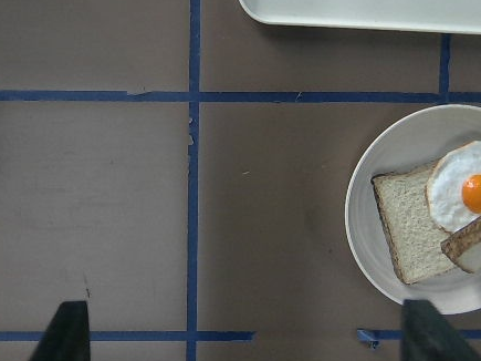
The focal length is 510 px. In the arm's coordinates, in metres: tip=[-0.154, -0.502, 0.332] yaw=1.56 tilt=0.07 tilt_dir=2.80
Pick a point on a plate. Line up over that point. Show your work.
Plate: pixel (432, 132)
Spot straight below the gripper: (208, 173)
Gap right in the image: about 0.213 m
Gap up in the image: about 0.036 m
Image right, in the arm's axes = (cos(yaw), sin(yaw)) = (cos(1.56), sin(1.56)) = (0.011, 1.000)
Image up, in the arm's axes = (-sin(yaw), cos(yaw)) = (-1.000, 0.011)
Move = gap right * image right + gap up * image up = 0.213 * (0.011, 1.000) + 0.036 * (-1.000, 0.011) = (-0.034, 0.213) m
Goal = tip + move = (-0.154, -0.502) + (-0.034, 0.213) = (-0.188, -0.289) m
Length of the move = sqrt((-0.034)^2 + 0.213^2) = 0.216 m
Lined up already (within 0.02 m)? 0.216 >= 0.02, so no
